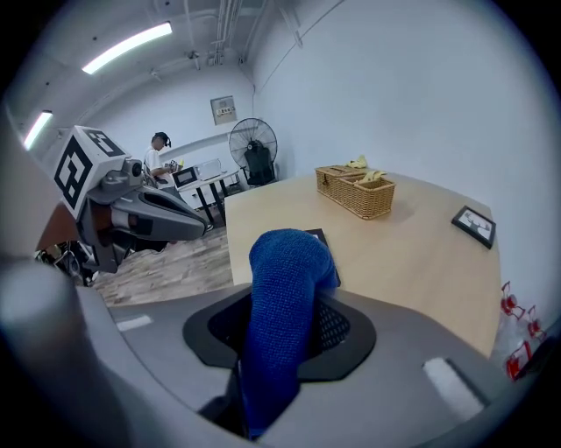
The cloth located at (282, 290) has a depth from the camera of 0.07 metres.
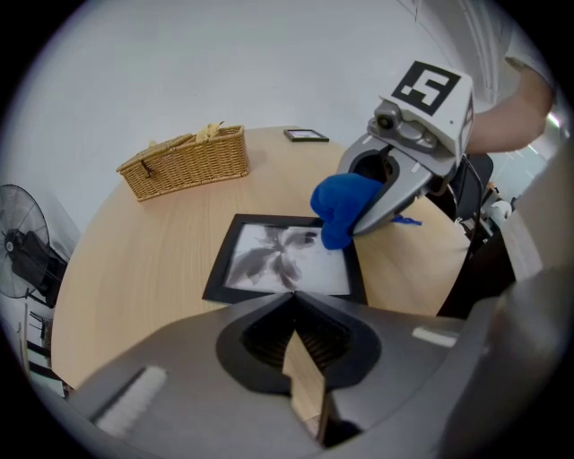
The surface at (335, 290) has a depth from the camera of 0.12 metres.
